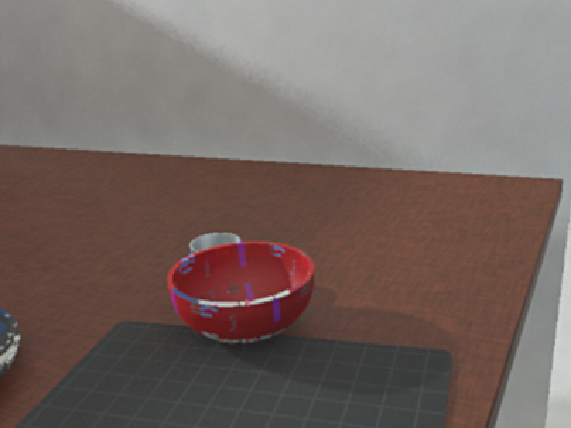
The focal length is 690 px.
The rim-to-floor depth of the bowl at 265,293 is 49 millimeters.
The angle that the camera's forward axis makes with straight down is 69°.
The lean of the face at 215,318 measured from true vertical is 7°.
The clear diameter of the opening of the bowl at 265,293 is 115 millimeters.
